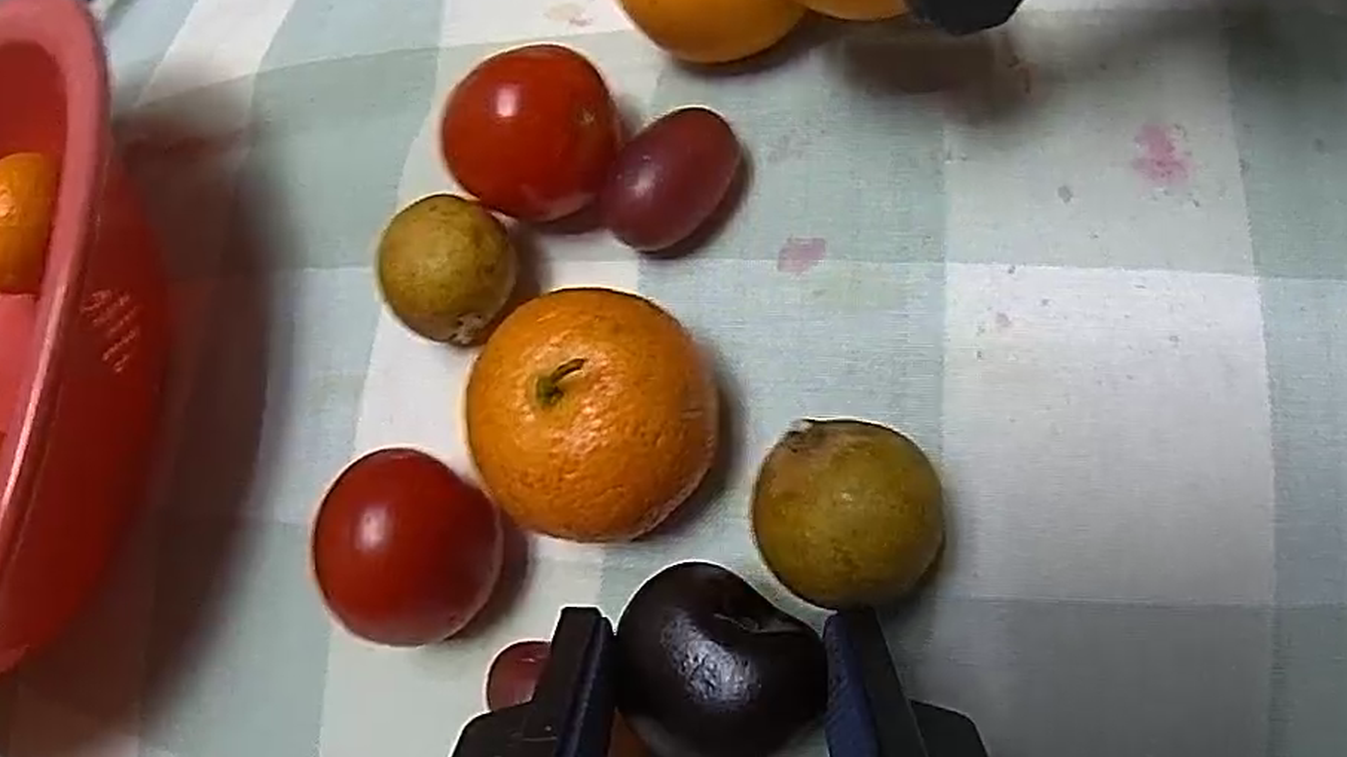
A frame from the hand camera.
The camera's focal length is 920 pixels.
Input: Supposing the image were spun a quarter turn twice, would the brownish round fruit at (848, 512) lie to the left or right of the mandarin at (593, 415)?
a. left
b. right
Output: a
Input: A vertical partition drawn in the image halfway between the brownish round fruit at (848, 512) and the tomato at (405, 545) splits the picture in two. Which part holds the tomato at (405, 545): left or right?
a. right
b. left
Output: b
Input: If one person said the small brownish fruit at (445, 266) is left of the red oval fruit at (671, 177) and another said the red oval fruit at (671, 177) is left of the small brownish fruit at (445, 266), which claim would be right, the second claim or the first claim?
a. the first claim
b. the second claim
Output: a
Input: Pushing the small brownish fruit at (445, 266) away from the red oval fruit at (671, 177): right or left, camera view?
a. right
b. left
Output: b
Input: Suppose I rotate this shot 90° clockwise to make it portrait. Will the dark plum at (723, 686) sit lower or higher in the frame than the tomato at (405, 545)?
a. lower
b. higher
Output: a
